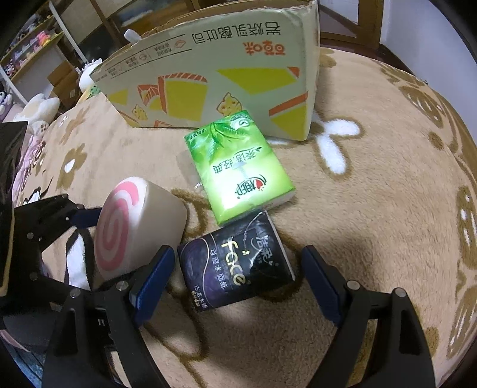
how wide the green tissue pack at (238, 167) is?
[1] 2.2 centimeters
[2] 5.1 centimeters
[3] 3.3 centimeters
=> 2
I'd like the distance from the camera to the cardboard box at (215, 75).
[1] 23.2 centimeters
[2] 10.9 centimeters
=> 2
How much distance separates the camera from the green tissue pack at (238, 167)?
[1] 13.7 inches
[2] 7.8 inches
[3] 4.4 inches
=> 3
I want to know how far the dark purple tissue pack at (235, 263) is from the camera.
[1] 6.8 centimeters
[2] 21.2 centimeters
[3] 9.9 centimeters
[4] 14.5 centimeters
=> 3
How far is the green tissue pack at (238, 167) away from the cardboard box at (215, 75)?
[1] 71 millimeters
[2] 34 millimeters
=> 1
